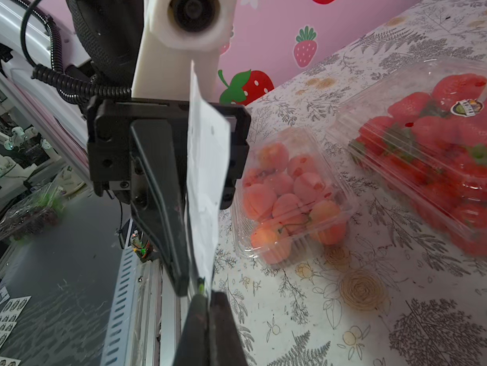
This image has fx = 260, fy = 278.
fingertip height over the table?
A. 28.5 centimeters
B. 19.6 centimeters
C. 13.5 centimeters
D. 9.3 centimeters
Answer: B
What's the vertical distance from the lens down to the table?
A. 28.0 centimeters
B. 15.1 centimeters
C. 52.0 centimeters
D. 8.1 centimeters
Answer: A
